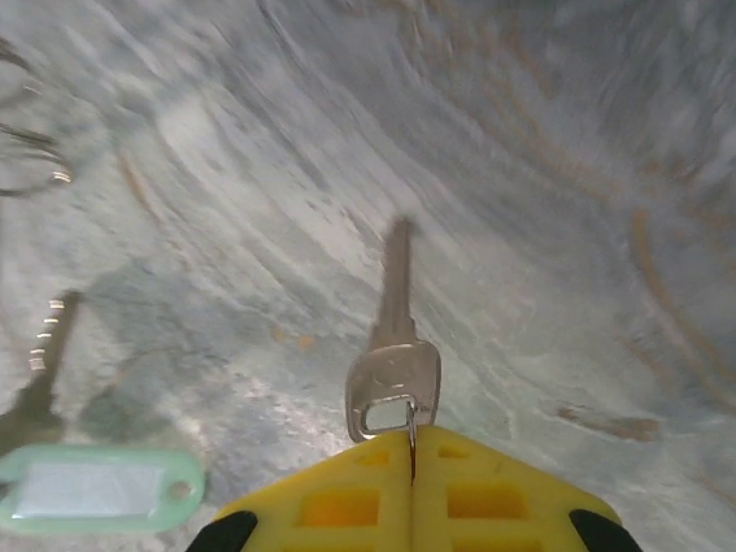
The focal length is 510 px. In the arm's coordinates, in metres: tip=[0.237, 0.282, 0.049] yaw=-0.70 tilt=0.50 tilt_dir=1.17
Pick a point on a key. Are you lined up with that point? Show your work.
Key: pixel (397, 368)
Going straight down, the gripper lands at: (430, 414)
Gap right in the picture: about -0.007 m
Gap up in the picture: about 0.011 m
Picture right, in the arm's axes = (cos(yaw), sin(yaw)) = (cos(-0.70), sin(-0.70)) = (0.765, -0.644)
Picture up, in the arm's axes = (-sin(yaw), cos(yaw)) = (0.644, 0.765)
Move = gap right * picture right + gap up * picture up = -0.007 * (0.765, -0.644) + 0.011 * (0.644, 0.765) = (0.002, 0.013) m
New position = tip + move = (0.237, 0.282) + (0.002, 0.013) = (0.239, 0.295) m
Length of the move = sqrt(0.002^2 + 0.013^2) = 0.013 m
Lined up (within 0.02 m)? 0.013 < 0.02, so yes
